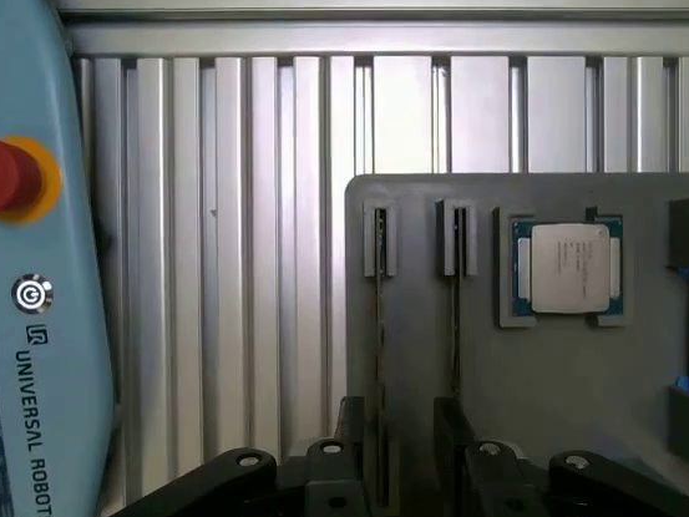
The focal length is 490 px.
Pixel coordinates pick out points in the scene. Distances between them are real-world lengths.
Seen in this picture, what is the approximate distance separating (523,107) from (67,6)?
0.788 feet

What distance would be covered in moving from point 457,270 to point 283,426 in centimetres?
12.1

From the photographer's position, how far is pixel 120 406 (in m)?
0.254

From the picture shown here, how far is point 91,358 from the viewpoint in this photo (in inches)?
8.65

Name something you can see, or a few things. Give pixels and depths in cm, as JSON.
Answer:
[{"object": "ram", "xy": [379, 333], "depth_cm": 23.7}, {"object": "grey holder", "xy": [563, 383], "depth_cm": 23.9}, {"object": "slatted aluminium bench", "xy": [216, 270], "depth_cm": 25.7}, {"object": "pale blue pendant", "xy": [15, 333], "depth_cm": 21.8}, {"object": "silver processor", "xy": [566, 270], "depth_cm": 22.6}]

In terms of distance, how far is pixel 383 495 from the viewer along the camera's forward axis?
8.76 inches

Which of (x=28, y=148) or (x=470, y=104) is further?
(x=470, y=104)

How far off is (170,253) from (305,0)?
0.485ft

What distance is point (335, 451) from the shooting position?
0.107 meters

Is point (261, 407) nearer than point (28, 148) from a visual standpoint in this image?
No

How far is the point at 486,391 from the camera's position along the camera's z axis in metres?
0.240

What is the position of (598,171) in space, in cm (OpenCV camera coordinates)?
(13.3, -4.6, 25.0)

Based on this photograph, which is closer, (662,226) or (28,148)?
(28,148)

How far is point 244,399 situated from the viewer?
254mm

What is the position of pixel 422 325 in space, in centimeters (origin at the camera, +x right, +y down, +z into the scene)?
(3.9, 3.3, 24.2)

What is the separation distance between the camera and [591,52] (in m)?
0.249

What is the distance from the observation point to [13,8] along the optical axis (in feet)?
0.697

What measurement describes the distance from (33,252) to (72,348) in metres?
0.045
